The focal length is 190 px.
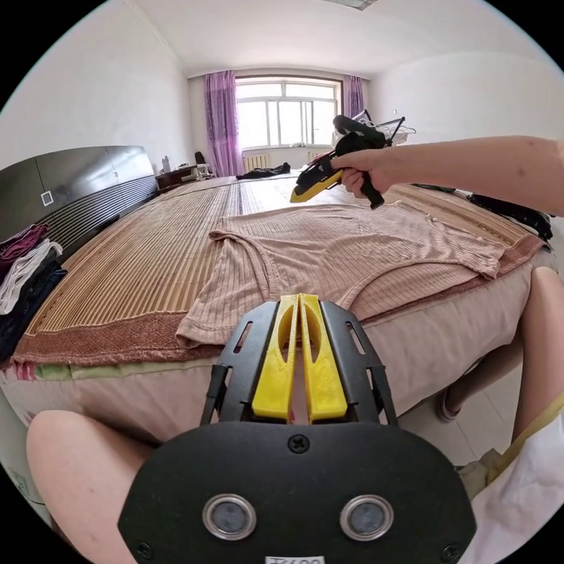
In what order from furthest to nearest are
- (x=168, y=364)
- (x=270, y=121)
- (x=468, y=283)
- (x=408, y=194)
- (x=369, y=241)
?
(x=270, y=121)
(x=408, y=194)
(x=369, y=241)
(x=468, y=283)
(x=168, y=364)

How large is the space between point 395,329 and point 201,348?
244 mm

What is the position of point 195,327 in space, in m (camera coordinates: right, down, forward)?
(-0.104, 0.052, 0.218)

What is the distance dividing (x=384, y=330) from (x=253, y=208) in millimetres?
641

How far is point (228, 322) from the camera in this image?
9.19 inches

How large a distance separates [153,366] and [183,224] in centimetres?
57.2

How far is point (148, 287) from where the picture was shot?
328 millimetres

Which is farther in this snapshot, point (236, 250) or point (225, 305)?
point (236, 250)

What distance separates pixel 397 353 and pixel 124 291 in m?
0.488

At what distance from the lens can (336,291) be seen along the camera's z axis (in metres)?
0.262

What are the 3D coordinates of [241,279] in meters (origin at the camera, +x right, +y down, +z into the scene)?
(-0.066, -0.004, 0.312)

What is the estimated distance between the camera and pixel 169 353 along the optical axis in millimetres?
206

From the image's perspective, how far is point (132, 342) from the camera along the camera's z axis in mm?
215

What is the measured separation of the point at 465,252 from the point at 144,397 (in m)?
0.660

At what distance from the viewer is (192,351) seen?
210 mm

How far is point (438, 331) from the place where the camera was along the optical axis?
22.3cm

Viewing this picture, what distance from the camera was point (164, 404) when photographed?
0.180m

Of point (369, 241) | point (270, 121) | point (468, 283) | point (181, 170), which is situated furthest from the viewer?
point (270, 121)

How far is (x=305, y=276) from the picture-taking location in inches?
11.67

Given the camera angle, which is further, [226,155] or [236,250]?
[226,155]

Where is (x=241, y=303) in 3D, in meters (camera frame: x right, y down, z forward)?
(-0.056, 0.029, 0.265)

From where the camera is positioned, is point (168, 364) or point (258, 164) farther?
point (258, 164)

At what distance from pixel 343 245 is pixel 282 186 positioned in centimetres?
83.1
